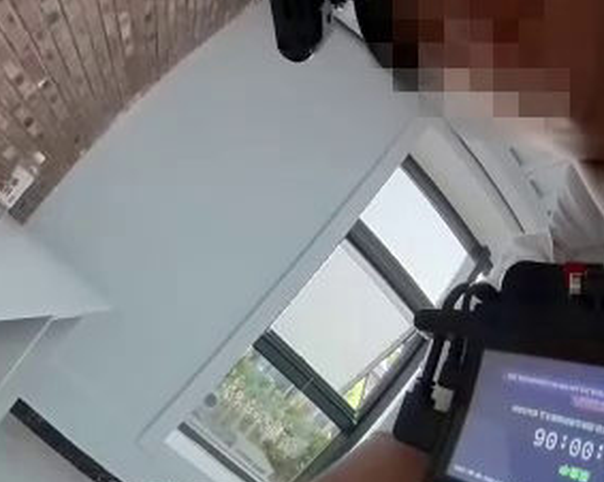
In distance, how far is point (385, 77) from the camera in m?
2.070

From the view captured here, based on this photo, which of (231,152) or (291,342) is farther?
(291,342)

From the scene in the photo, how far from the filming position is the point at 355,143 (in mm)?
1872

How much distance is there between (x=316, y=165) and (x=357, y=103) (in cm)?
49.8

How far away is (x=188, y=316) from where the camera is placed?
1370 millimetres

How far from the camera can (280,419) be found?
1.787m

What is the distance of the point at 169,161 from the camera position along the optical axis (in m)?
1.468

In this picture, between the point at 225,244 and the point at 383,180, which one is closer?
the point at 225,244

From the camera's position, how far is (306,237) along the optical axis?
1.660 m

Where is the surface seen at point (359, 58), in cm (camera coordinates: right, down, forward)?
(39.2, -109.7, 202.8)

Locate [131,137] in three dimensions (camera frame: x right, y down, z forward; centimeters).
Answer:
(-76.5, -53.8, 142.3)

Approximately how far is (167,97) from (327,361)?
1.749 m

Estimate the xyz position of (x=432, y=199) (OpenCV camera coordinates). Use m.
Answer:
(0.943, -0.318, 2.511)

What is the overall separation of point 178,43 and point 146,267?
1100 millimetres

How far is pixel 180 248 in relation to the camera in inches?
55.53

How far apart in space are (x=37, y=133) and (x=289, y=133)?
1.168 meters

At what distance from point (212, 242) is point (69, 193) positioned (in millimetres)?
720

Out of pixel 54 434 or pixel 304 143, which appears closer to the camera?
pixel 54 434

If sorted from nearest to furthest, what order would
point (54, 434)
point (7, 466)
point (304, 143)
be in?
point (7, 466), point (54, 434), point (304, 143)

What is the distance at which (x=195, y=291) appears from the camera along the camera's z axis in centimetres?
140.2

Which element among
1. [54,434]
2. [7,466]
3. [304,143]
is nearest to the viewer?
[7,466]

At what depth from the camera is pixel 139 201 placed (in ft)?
4.523

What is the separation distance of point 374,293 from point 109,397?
1.729 meters
